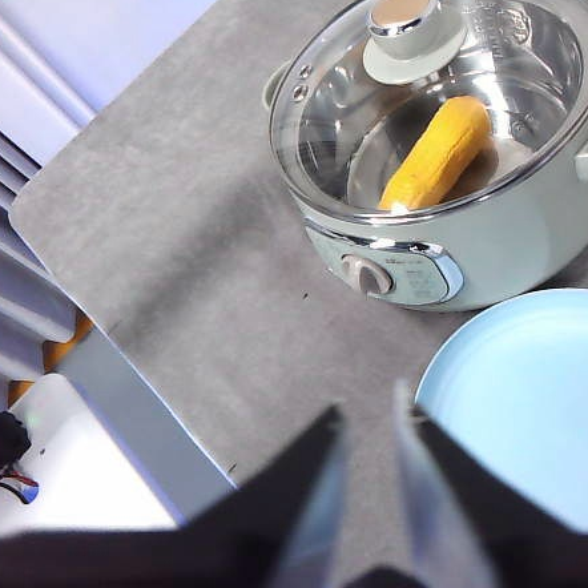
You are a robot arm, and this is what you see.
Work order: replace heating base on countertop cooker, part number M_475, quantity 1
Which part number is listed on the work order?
M_475
How far must you still advance to be level with the plate near column 586, row 410? Roughly is fine. Answer in a sentence.
The remaining forward travel before the fingers are even with the plate near column 586, row 410 is 23 cm.
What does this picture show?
It shows a gripper over a grey table with a lidded electric cooking pot and a light blue dish.
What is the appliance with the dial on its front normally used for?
It is used for heating and cooking food.
How far do I shift left or right to line up with the plate near column 586, row 410? Roughly is fine. Answer in a sentence.
Relative to the jaws, the side-to-side position of the plate near column 586, row 410 is 14 cm right.
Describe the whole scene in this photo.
A grey tabletop holds a pale green electric pot with a clear lid, and a yellow, elongated object is visible inside it. A light blue round dish sits beside the pot, partly out of frame, and the dark-sided jaws of a gripper reach in from the bottom. Off the edge of the table there are pale folds that look like a curtain, a white surface and some dark wiring.
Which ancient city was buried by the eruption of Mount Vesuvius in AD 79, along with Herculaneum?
Pompeii
